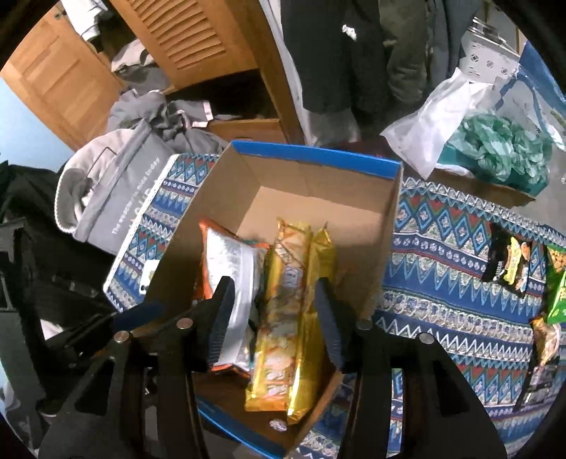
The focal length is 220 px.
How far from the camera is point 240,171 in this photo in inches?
12.61

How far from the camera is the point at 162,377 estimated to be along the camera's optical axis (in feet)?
0.162

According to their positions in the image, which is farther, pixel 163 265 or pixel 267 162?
pixel 267 162

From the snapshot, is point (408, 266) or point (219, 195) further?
point (219, 195)

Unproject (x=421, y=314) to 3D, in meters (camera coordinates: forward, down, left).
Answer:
(0.200, 0.102, -0.173)

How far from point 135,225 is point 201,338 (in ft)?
1.600

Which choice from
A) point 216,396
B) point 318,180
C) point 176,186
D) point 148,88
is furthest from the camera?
point 148,88

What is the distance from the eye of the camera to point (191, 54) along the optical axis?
48.9 cm

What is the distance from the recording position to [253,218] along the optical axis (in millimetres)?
354

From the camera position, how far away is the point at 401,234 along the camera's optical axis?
255 mm

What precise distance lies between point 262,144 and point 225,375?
0.313 metres

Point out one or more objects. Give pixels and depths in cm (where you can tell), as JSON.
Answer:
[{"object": "long gold packet", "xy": [287, 317], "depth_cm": 20.4}, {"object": "chip bag", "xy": [230, 261]}]

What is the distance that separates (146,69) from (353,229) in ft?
3.317

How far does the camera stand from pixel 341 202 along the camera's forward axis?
30.7cm

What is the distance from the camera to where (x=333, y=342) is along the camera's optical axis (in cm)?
7.8

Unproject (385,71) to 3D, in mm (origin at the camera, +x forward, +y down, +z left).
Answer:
(315, -320, -226)

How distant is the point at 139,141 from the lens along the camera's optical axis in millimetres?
442

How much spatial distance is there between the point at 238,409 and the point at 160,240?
0.362 metres
